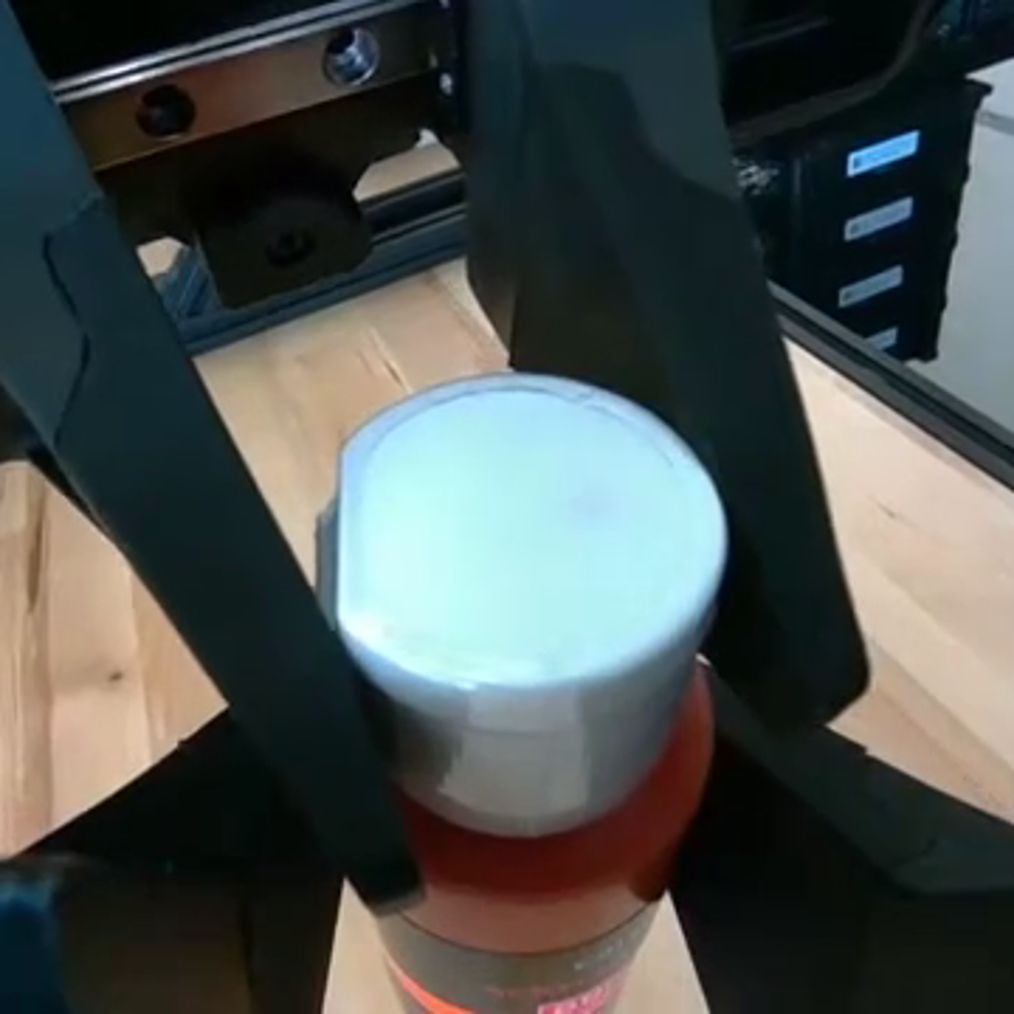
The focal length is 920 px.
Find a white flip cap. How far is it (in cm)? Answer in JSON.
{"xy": [525, 550], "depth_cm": 6.2}
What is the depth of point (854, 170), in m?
0.512
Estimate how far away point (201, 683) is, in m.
0.298
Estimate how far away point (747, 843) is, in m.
0.075
